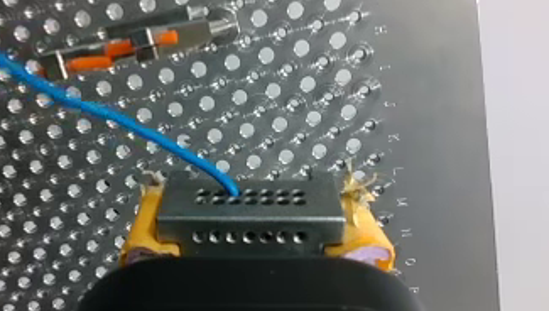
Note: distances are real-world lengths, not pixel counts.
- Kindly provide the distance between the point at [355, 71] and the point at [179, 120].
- approx 10.6 cm
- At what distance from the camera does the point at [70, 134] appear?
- That's 31.2 cm.
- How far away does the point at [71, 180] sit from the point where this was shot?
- Somewhere near 32.1 cm.
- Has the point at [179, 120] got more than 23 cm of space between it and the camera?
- yes
